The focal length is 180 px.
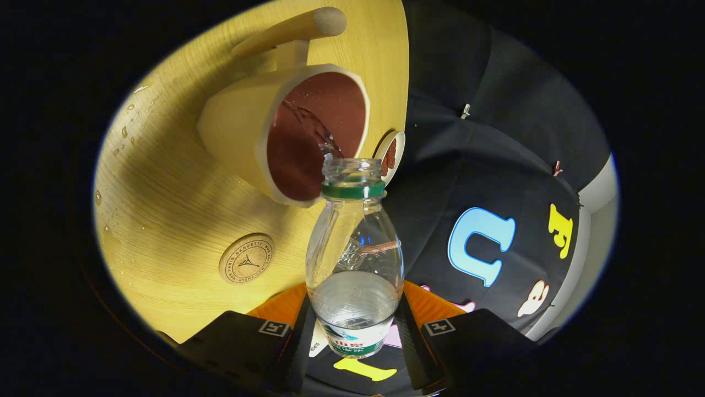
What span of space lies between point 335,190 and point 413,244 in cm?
57.1

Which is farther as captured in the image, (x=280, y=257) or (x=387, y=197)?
(x=387, y=197)

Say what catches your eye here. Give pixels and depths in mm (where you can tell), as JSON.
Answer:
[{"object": "light wood table", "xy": [166, 193]}, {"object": "cup", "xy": [286, 129]}, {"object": "bottle", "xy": [354, 264], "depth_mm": 87}]

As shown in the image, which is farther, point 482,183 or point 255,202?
point 482,183

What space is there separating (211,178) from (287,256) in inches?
8.73

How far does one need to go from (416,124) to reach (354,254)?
0.932 metres

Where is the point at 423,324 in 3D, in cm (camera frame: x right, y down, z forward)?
(3.3, 6.9, 6.8)

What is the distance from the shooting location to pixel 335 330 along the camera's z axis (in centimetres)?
9.3

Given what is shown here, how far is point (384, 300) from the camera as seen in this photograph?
9.0 cm

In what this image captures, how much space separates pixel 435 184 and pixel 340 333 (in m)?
0.694

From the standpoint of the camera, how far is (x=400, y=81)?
38.9 cm

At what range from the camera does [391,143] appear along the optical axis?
1.551ft

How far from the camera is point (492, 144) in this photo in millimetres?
696

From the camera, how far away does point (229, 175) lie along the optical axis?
138mm

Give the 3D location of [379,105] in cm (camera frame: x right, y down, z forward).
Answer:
(5.1, -26.4, 35.2)

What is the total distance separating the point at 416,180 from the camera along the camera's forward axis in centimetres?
69.7

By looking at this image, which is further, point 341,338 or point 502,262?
point 502,262

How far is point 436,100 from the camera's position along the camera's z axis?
72.7cm
